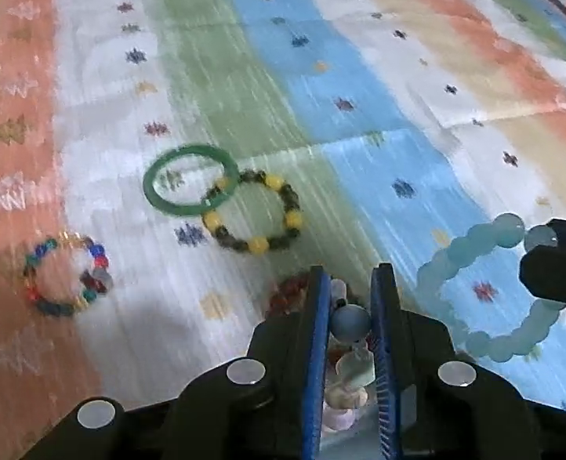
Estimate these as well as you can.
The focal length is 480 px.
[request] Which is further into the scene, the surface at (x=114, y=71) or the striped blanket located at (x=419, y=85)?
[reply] the striped blanket located at (x=419, y=85)
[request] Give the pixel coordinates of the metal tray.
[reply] can't see any metal tray
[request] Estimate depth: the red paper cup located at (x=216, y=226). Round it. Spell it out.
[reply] not in this picture
